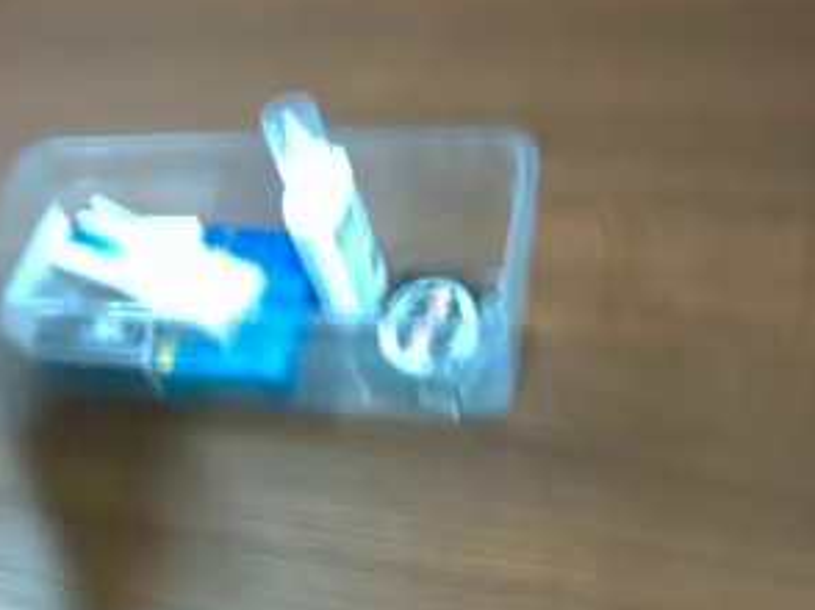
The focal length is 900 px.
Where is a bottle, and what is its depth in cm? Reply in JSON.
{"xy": [328, 225], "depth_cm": 47.6}
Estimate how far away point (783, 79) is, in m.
0.60
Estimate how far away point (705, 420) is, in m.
0.47
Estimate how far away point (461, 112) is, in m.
0.65
